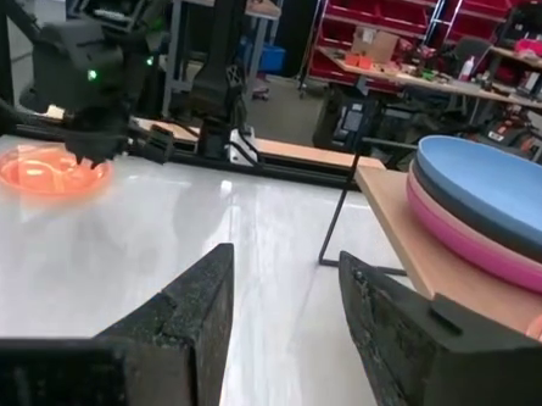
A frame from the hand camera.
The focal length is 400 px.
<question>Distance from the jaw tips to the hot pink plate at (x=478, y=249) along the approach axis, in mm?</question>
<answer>159 millimeters</answer>
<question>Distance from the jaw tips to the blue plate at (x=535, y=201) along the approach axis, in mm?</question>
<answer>225 millimeters</answer>
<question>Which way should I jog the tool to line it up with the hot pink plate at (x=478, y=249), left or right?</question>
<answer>right</answer>
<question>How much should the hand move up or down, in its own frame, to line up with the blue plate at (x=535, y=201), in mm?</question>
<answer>down 76 millimeters</answer>
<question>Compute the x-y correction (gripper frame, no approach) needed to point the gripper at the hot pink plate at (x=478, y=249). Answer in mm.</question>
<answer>right 163 millimeters; down 87 millimeters</answer>
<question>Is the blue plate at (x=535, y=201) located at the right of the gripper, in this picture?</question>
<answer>yes</answer>
